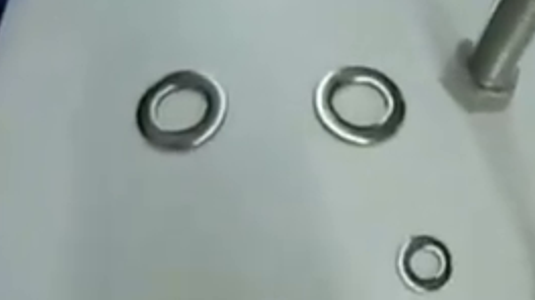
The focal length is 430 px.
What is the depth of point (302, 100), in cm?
16.6
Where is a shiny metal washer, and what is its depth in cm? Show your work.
Pixel: (343, 78)
Endpoints: (315, 106), (404, 106)
Span in pixels = 404 - 315 = 89 px
Physical span ~ 3.5 cm
Distance = focal length * physical span / span in pixels = 430 * 3.5 / 89 = 16.9 cm
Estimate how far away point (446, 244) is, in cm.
14.1
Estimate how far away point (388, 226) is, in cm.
14.4
